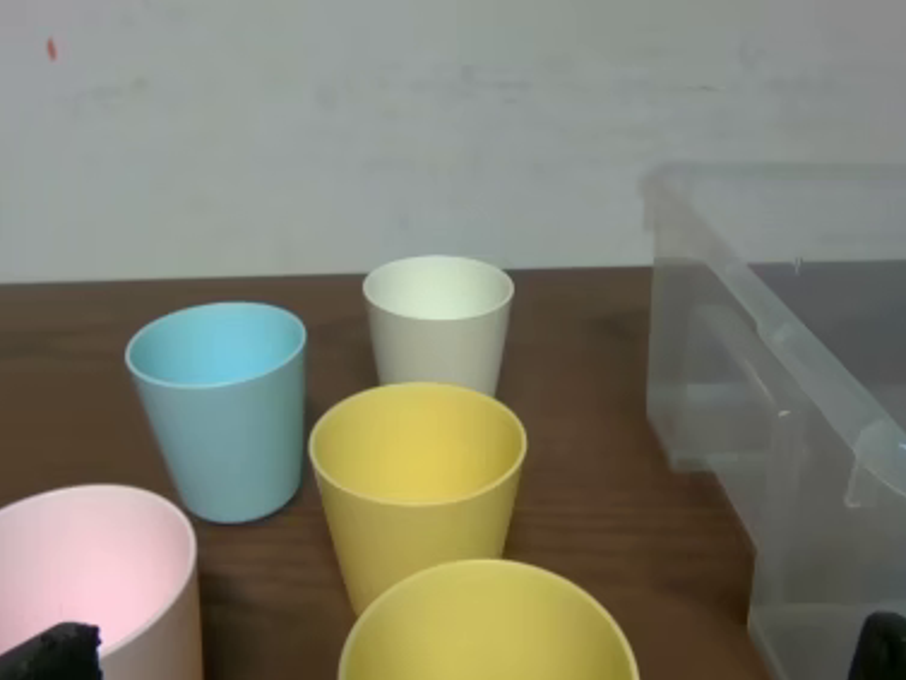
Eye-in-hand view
**Width of the light blue cup at 212,359 please. Report lengths in centimeters. Digits only.**
6.6

**The light blue cup at 212,359 — real length? Report lengths in centimeters. Digits only.**
9.9

**Out of the yellow cup at 416,445 and the pink cup at 80,553, which is closer in?**
pink cup

